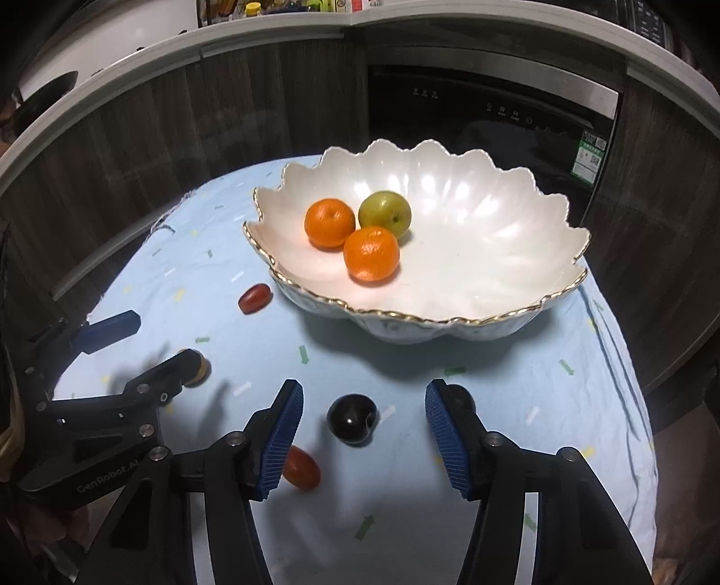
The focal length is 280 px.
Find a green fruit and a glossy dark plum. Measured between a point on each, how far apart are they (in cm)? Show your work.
Green fruit: at (386, 210), depth ≈ 22.0 cm
Glossy dark plum: at (353, 413), depth ≈ 13.7 cm
Difference in the image plane ≈ 14.0 cm
Depth difference = 22.0 - 13.7 = 8.3 cm
Distance = √(difference in the image plane² + depth difference²) = √(14.0² + 8.3²) = 16.3 cm
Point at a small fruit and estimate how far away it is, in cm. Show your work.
Location: (328, 218)
Edge pixels: (304, 223), (355, 223)
Size in pixels = 355 - 304 = 51 px
Real size ≈ 4.5 cm
Distance from the camera = focal length × real size / size in pixels = 280 × 4.5 / 51 = 24.7 cm
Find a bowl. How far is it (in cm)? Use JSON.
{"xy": [491, 250], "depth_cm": 24.0}
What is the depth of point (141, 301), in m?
0.223
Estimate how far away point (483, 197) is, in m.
0.266
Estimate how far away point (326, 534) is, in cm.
10.9
